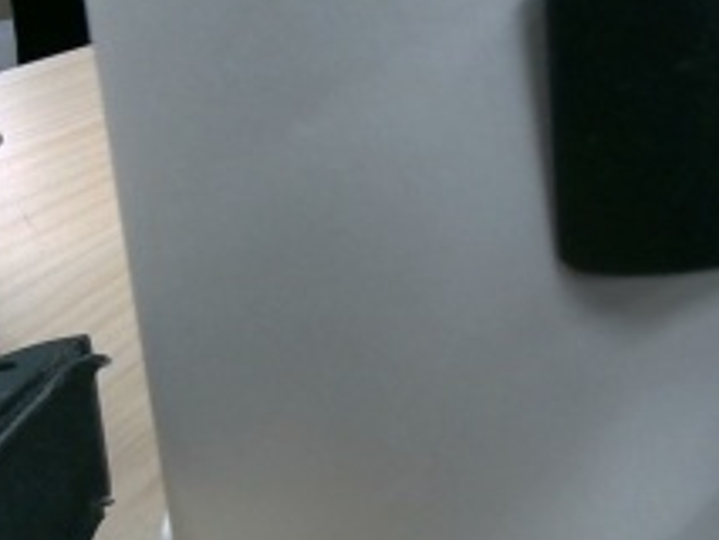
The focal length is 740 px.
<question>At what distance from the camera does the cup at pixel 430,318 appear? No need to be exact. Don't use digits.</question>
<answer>Two inches.</answer>
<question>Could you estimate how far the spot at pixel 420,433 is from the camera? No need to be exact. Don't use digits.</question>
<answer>Two inches.</answer>
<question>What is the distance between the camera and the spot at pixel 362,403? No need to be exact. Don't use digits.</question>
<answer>Two inches.</answer>
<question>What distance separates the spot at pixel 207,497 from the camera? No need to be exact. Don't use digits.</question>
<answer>Three inches.</answer>
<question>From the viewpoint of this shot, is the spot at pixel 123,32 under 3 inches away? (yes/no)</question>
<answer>Yes.</answer>
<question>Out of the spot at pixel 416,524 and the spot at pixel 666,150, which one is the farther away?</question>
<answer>The spot at pixel 416,524.</answer>
